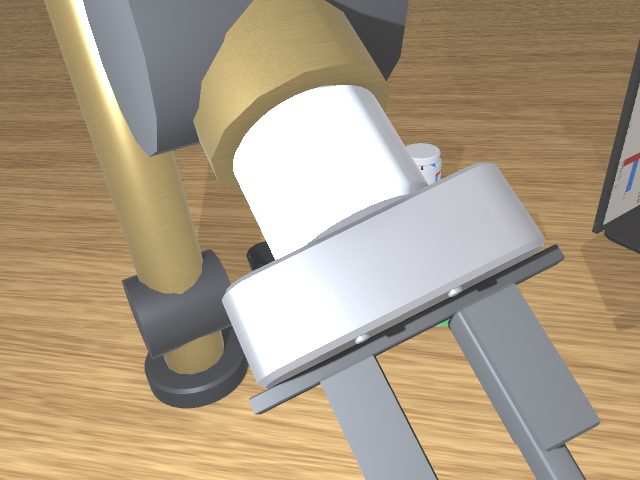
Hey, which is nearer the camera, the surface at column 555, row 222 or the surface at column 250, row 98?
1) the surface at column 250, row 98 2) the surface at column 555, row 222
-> 1)
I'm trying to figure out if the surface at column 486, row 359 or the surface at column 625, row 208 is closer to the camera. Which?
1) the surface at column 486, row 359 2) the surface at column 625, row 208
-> 1)
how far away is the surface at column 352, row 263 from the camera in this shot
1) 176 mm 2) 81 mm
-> 1)
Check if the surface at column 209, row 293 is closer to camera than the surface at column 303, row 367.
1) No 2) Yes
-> 1)
